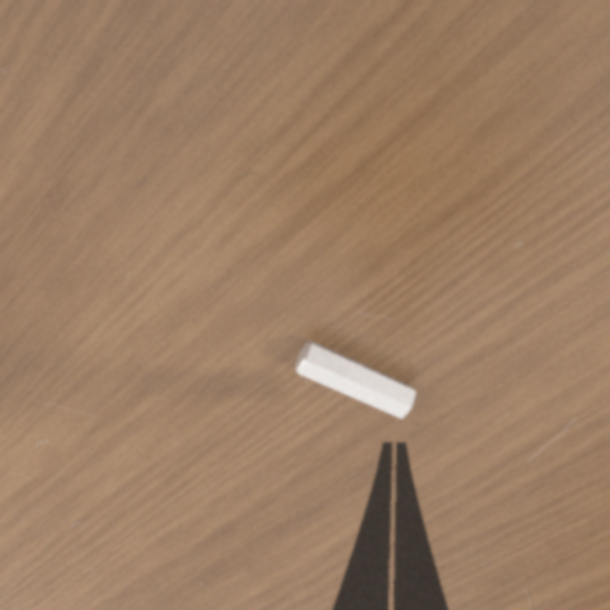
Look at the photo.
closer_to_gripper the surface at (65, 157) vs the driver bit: driver bit
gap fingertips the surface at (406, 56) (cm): 8.5
